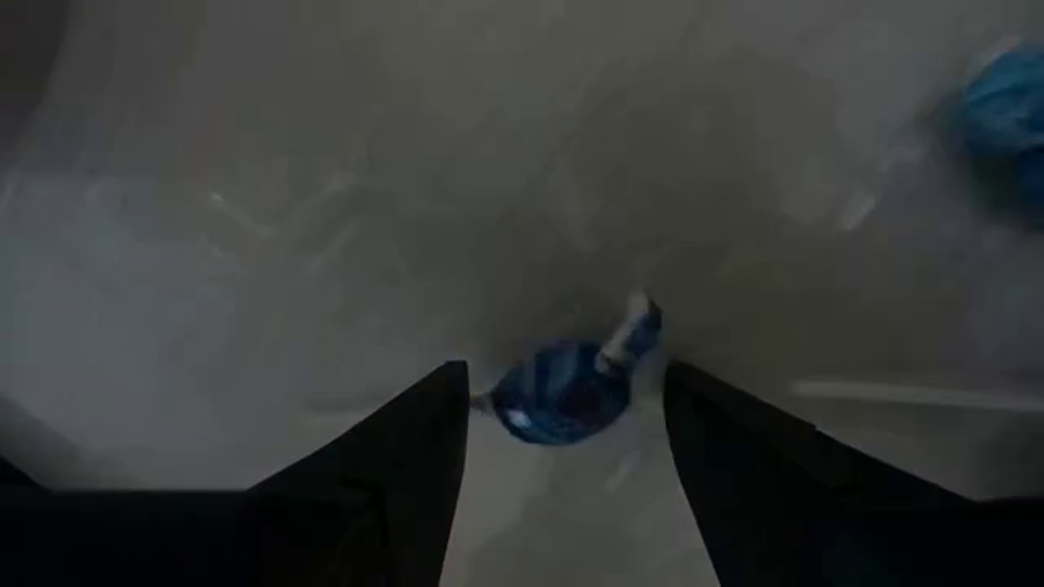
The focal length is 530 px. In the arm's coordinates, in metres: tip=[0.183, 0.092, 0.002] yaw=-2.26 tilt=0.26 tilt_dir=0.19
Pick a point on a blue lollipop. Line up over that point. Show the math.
Blue lollipop: pixel (561, 392)
Spot straight below the gripper: (575, 390)
Offset right in the picture: about -0.003 m
Offset up in the picture: about 0.000 m
Picture right, in the arm's axes = (cos(yaw), sin(yaw)) = (cos(-2.26), sin(-2.26)) = (-0.636, -0.772)
Picture up, in the arm's axes = (-sin(yaw), cos(yaw)) = (0.772, -0.636)
Move = offset right * picture right + offset up * picture up = -0.003 * (-0.636, -0.772) + 0.000 * (0.772, -0.636) = (0.002, 0.002) m
New position = tip + move = (0.183, 0.092) + (0.002, 0.002) = (0.185, 0.094) m
Distance to move = sqrt(0.002^2 + 0.002^2) = 0.003 m
Lined up before moving (within 0.02 m)? 0.003 < 0.02, so yes
